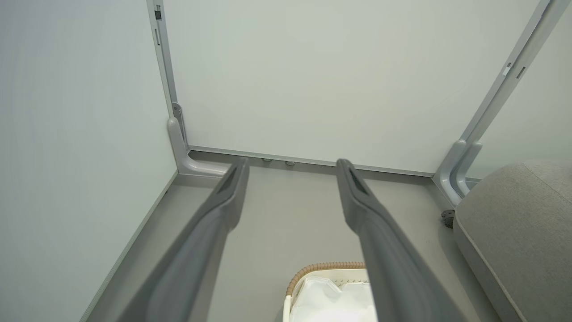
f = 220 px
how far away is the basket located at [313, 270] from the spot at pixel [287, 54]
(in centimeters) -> 52.6 cm.
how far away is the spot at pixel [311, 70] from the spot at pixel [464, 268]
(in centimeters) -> 71.4 cm.
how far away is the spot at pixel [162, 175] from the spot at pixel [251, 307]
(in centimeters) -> 39.2 cm.
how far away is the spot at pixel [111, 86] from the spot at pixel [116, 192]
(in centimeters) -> 19.8 cm.
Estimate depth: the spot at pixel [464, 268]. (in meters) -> 0.598 m.
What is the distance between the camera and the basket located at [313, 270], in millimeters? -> 406 mm.
